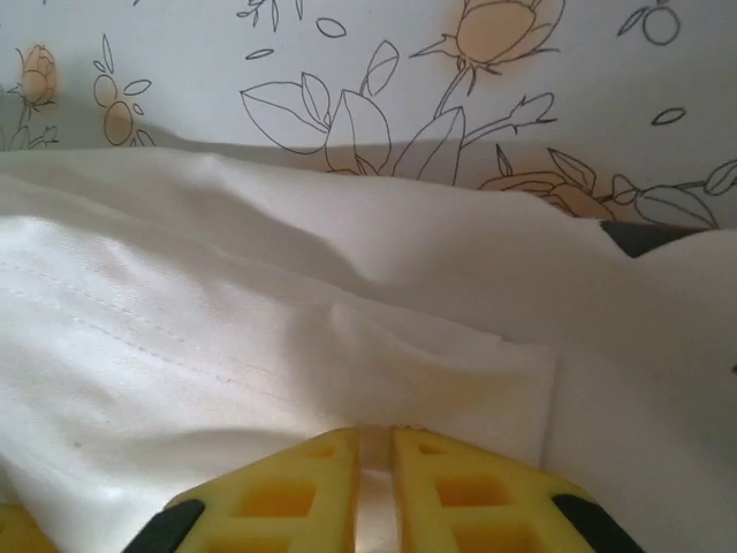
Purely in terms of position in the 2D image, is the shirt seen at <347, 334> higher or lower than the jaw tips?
Higher.
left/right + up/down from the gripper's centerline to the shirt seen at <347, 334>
0.6cm left, 2.1cm up.
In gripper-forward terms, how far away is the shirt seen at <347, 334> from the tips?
1.0cm.
